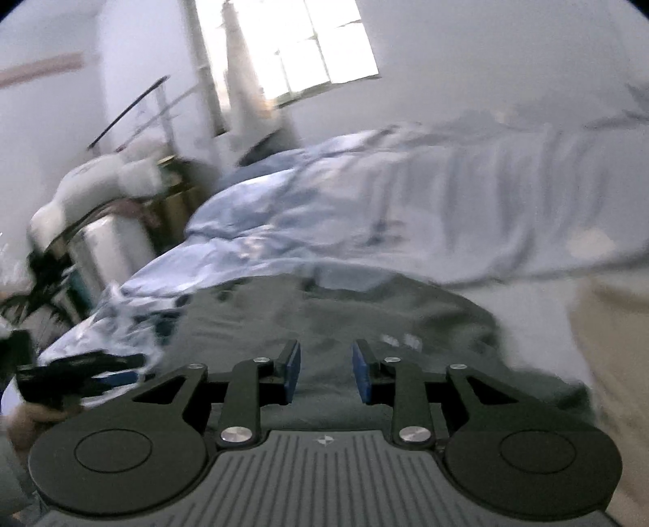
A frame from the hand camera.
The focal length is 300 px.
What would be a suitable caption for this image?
Gripper facing a dark grey garment
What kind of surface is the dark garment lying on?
It is lying on a soft surface covered in rumpled, pale fabric.
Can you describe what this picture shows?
A black two-fingered gripper with blue-edged tips reaches toward a dark grey garment lying among rumpled light-coloured fabric, with a bright window and a cluttered corner behind.
At what distance from the camera does the point at pixel (101, 247) appear? [centimeters] Reply in plain English.
I'd say 105.8 cm.
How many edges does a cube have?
Twelve edges
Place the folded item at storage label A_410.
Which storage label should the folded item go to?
It should go to A_410.
